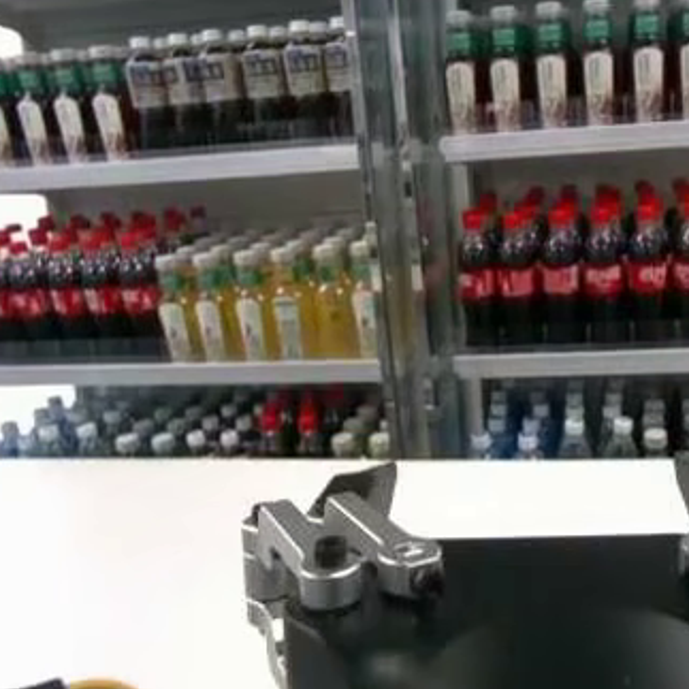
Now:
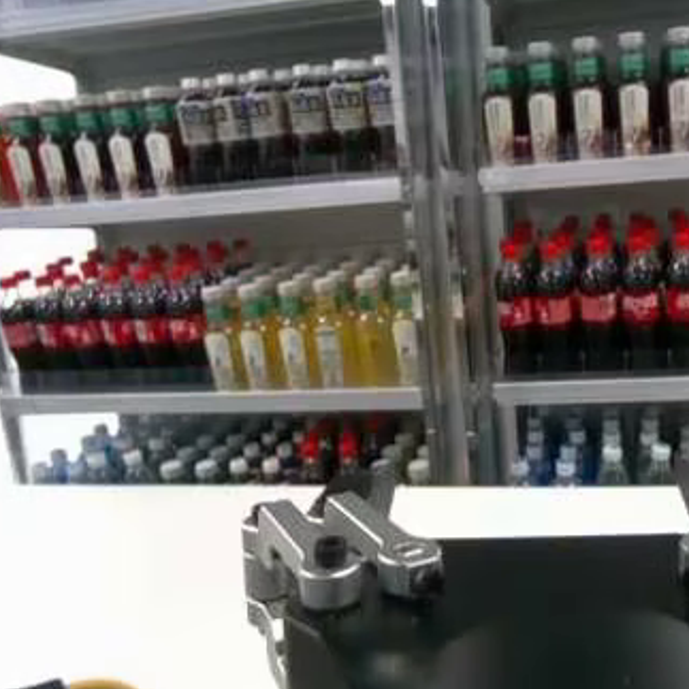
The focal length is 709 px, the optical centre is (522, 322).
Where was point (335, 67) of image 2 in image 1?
[292, 28]
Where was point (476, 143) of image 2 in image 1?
[438, 111]
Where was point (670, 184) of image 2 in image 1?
[635, 155]
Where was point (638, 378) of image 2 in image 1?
[601, 351]
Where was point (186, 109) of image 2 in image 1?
[135, 70]
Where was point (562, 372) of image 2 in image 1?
[524, 345]
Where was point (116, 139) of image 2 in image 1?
[61, 101]
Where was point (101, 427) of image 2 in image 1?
[55, 400]
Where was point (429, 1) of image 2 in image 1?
out of view
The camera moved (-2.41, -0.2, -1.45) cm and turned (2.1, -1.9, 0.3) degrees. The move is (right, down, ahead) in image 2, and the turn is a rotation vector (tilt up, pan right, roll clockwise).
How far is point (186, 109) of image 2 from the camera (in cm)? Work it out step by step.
In image 1: (135, 70)
Lens distortion: small
With the camera's turn undone = (135, 70) rotated by (-2.1, 1.9, -0.3) degrees = (168, 105)
Disparity in x = 168 - 186 = -18 px
Pixels from centre = 168 - 522 = -354 px
Depth = (focal length * move right - pixels from centre * move ahead) / disparity = (709 * (-2.41) - (-354) * (-1.45)) / (-18) = (-1708.69 - 513.3) / (-18) = -2221.99 / (-18) = 123.4 cm
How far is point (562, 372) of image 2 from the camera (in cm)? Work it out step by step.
In image 1: (524, 345)
Lens distortion: small
With the camera's turn undone = (524, 345) rotated by (-2.1, 1.9, -0.3) degrees = (548, 371)
Disparity in x = 548 - 562 = -14 px
Pixels from centre = 548 - 522 = 26 px
Depth = (focal length * move right - pixels from centre * move ahead) / disparity = (709 * (-2.41) - 26 * (-1.45)) / (-14) = (-1708.69 - (-37.7)) / (-14) = -1670.99 / (-14) = 119.4 cm
